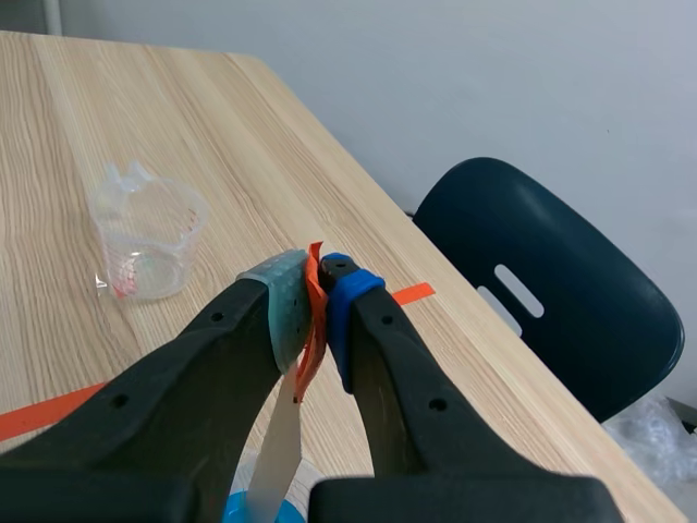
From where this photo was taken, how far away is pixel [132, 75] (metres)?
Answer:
0.674 m from the camera.
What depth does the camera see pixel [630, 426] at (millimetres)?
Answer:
Roughly 1346 mm from the viewpoint.
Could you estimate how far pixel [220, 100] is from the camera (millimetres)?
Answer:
It's 707 mm away.
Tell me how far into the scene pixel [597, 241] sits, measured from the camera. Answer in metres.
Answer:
Maybe 0.626 m.
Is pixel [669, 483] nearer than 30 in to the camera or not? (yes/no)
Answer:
No.
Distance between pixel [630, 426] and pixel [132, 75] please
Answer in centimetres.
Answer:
It's about 163.3 cm.
